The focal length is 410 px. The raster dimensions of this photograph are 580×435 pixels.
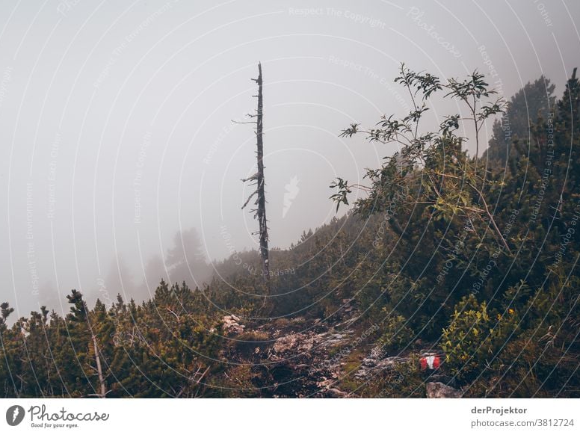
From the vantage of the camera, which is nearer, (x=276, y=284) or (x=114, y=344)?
(x=114, y=344)

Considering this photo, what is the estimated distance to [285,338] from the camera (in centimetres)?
1587

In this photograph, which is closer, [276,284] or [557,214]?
[557,214]

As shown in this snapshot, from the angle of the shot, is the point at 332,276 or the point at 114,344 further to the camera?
the point at 332,276

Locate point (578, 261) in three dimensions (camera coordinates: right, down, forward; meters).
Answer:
(7.12, 1.10, 10.02)

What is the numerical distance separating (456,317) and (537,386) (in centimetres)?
247

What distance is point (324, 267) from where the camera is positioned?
2012 centimetres

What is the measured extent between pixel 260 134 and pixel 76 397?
16010mm

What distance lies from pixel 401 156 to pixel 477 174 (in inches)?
101

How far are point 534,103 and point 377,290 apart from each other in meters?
24.8

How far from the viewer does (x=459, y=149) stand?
13.3 meters

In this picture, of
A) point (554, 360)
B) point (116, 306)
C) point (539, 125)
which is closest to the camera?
point (554, 360)

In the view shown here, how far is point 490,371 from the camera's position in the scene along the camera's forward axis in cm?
934

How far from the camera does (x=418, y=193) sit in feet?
43.3

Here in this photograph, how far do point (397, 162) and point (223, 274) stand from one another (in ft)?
75.2

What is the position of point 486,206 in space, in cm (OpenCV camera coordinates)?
(571, -31, 1177)

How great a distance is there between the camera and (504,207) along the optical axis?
12508 mm

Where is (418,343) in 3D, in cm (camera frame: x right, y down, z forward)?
(387, 378, 1216)

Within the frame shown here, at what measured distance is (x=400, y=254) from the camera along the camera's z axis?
13.7 m

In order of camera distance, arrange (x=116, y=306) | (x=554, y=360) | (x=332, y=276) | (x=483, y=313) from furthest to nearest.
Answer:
1. (x=332, y=276)
2. (x=116, y=306)
3. (x=483, y=313)
4. (x=554, y=360)

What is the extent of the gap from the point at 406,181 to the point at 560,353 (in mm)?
6194

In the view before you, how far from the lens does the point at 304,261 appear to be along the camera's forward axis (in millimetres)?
21750

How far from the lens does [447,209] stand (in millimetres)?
11141
